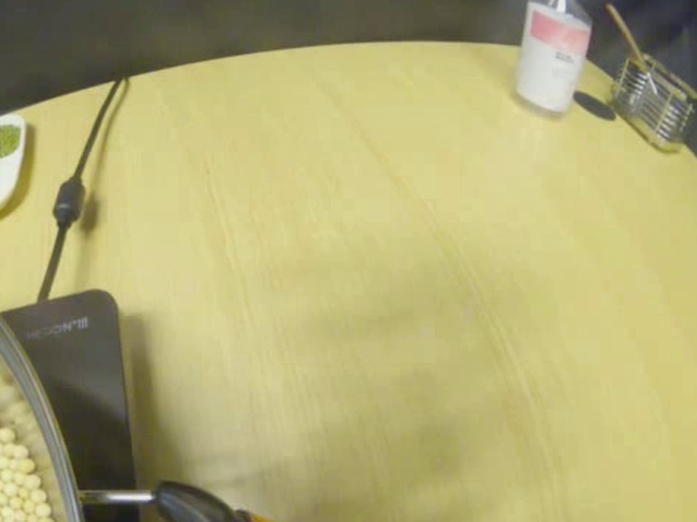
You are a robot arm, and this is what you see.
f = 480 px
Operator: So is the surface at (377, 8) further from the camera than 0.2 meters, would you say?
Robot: yep
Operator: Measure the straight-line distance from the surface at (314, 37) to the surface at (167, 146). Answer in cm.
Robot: 24 centimeters
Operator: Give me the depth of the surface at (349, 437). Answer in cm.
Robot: 22 centimeters
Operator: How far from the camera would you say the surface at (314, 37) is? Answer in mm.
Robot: 463 millimeters
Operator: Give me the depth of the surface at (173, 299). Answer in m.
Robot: 0.26 meters
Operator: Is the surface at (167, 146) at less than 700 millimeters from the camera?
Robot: yep
